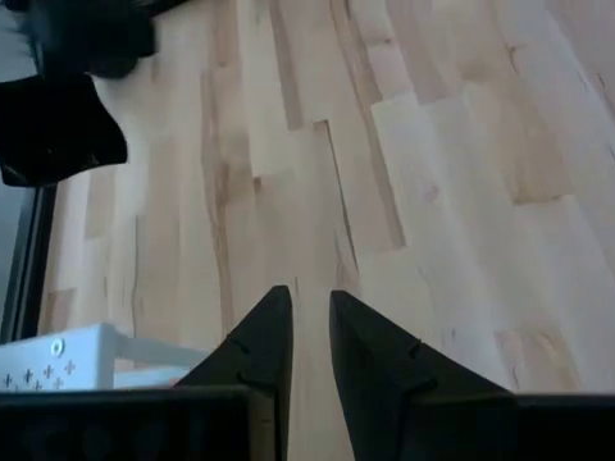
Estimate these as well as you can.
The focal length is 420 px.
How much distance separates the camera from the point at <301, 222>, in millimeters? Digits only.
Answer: 393
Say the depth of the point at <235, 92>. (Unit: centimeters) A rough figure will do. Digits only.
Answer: 48
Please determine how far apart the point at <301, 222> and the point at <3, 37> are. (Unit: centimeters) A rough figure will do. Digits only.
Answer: 307
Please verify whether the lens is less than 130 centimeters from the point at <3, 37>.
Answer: No.
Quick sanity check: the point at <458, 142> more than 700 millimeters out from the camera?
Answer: No.
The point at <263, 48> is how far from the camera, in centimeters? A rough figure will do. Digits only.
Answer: 50
